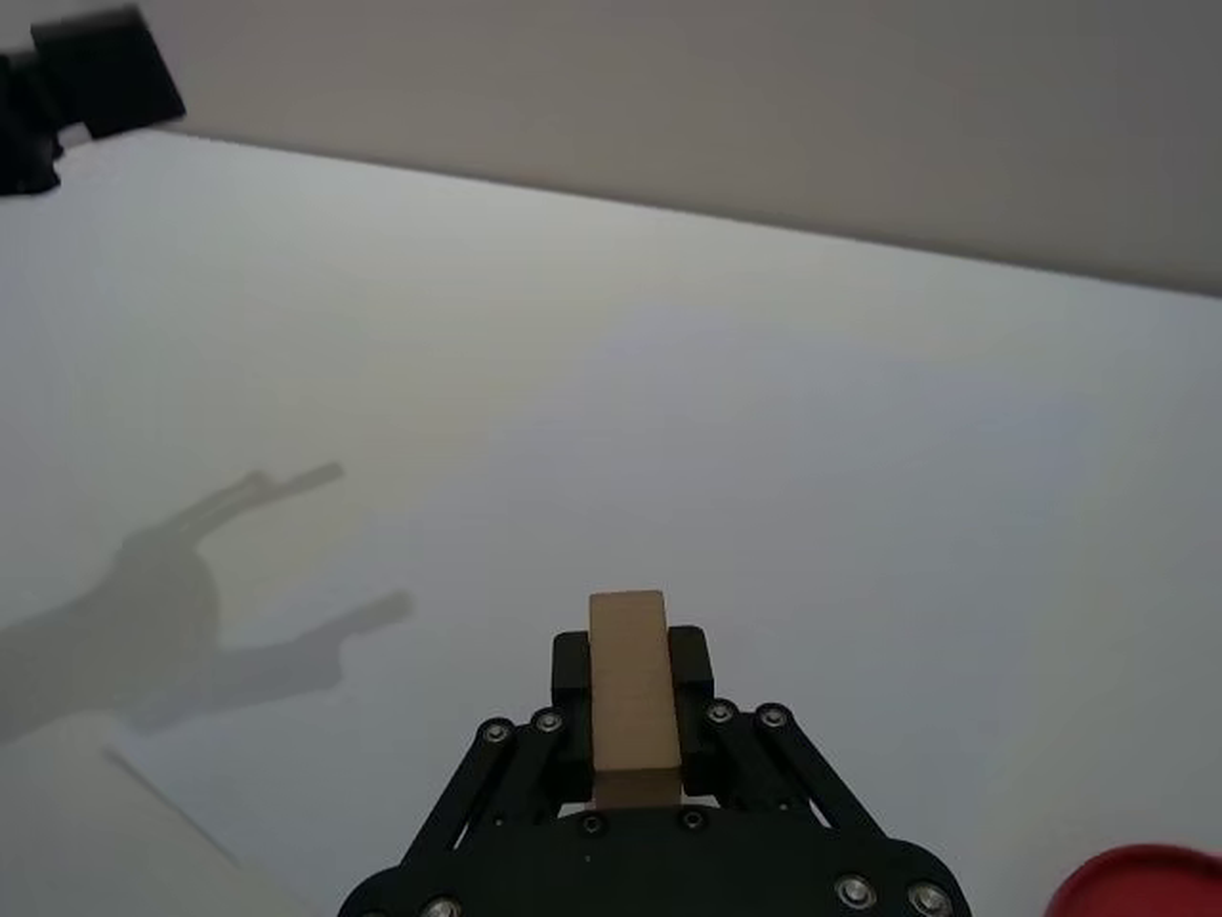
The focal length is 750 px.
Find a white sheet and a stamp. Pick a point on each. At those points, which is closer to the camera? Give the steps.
White sheet: at (764, 516), depth: about 27.8 cm
Stamp: at (634, 696), depth: about 15.6 cm
Depths: 15.6 < 27.8
Closer: stamp
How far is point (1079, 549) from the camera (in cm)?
25.5
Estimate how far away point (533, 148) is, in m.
0.520
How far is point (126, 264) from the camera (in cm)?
48.2
